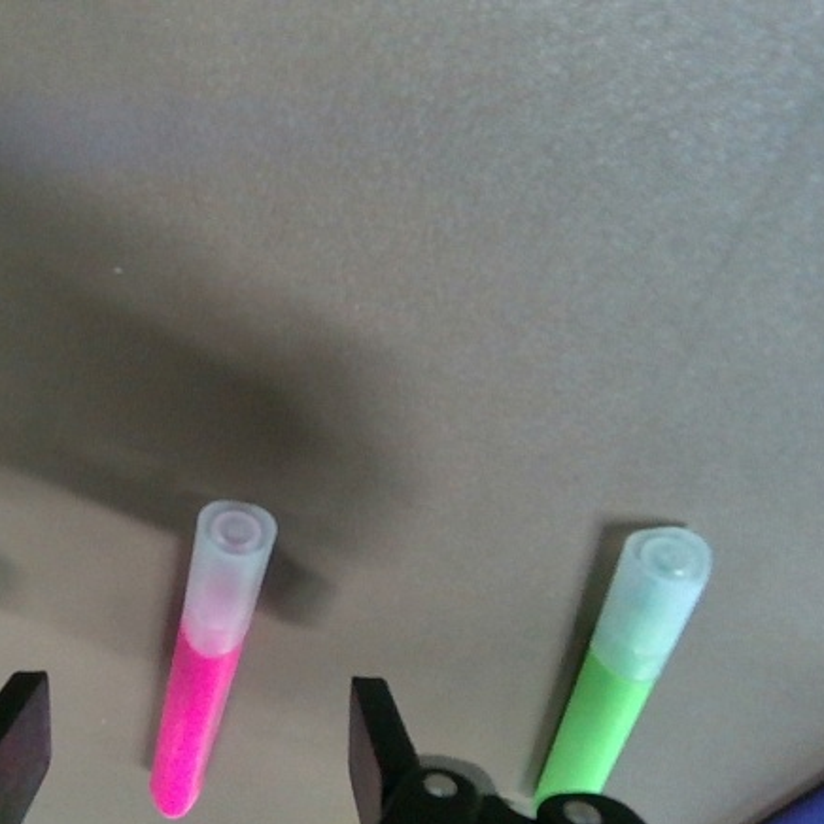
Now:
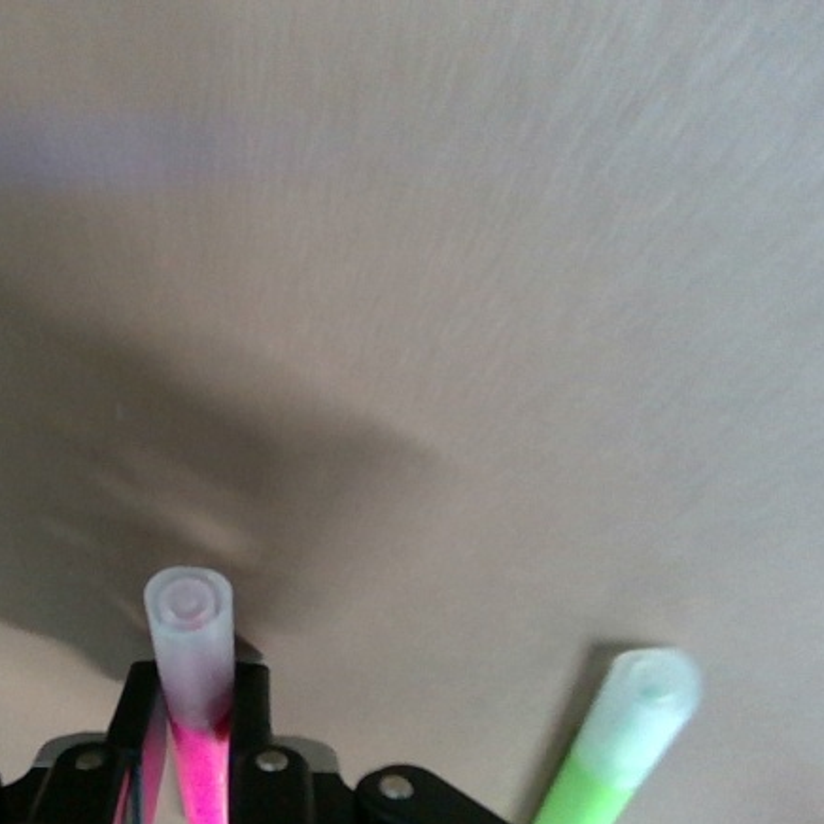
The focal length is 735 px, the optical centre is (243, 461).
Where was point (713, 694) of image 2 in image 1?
[730, 578]
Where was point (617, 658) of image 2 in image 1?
[628, 539]
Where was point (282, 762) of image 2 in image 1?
on the gripper
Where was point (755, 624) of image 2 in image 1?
[765, 492]
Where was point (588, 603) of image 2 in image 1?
[595, 474]
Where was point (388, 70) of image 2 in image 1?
out of view
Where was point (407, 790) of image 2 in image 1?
on the gripper
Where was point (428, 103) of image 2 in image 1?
out of view
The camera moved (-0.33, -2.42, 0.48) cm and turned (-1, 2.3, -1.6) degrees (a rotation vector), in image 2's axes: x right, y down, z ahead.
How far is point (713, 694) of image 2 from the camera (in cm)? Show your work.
Match in image 1: (730, 578)
Lens distortion: small
Corrected for the turn = (730, 578) rotated by (1, -2.3, 1.6) degrees = (684, 575)
Disparity in y = 575 − 694 = -119 px
Pixels from centre = 575 − 461 = 114 px
Depth = (focal length × move down − pixels from centre × move ahead) ÷ disparity = (735 × (-2.42) − 114 × 0.48) ÷ (-119) = (-1778.7 − 54.72) ÷ (-119) = -1833.42 ÷ (-119) = 15.4 cm
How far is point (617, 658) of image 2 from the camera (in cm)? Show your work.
Match in image 1: (628, 539)
Lens distortion: small
Corrected for the turn = (628, 539) rotated by (1, -2.3, 1.6) degrees = (588, 535)
Disparity in y = 535 − 658 = -123 px
Pixels from centre = 535 − 461 = 74 px
Depth = (focal length × move down − pixels from centre × move ahead) ÷ disparity = (735 × (-2.42) − 74 × 0.48) ÷ (-123) = (-1778.7 − 35.52) ÷ (-123) = -1814.22 ÷ (-123) = 14.7 cm
